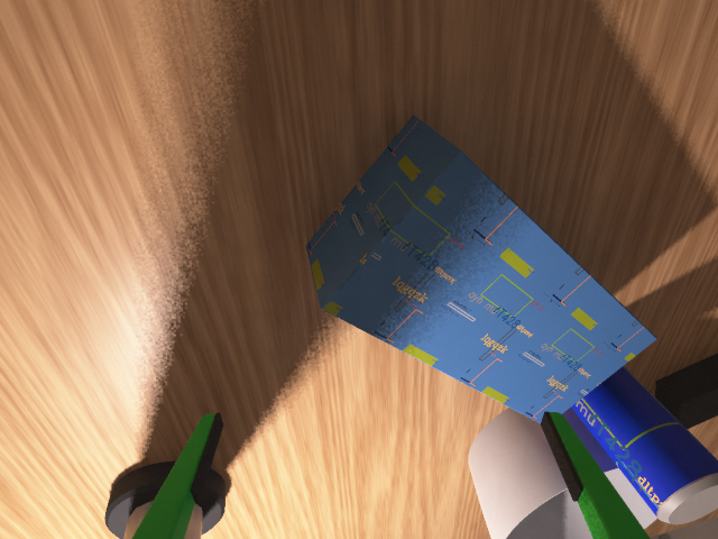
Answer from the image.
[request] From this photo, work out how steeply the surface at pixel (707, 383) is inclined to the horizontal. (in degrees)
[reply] 90°
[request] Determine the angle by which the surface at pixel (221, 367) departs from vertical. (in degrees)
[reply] 90°
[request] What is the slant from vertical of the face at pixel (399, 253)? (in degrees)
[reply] 90°
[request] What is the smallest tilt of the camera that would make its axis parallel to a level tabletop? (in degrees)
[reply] 55°
